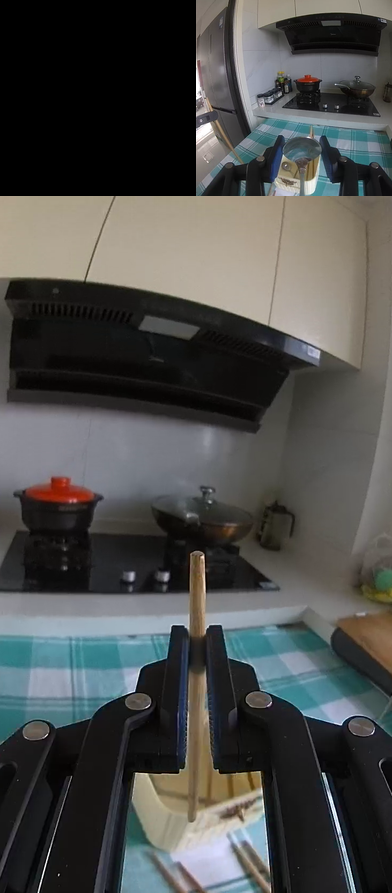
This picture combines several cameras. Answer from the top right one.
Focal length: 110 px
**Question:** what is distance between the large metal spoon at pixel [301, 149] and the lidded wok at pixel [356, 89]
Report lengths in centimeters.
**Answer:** 70.7 cm

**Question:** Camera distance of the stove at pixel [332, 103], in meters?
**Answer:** 0.864 m

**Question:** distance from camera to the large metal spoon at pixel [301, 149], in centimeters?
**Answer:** 11.2 cm

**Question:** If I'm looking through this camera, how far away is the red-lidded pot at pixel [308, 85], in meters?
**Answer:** 0.867 m

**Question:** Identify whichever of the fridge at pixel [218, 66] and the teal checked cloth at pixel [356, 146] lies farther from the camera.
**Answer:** The fridge

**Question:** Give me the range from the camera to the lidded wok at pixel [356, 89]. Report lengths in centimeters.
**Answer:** 67.8 cm

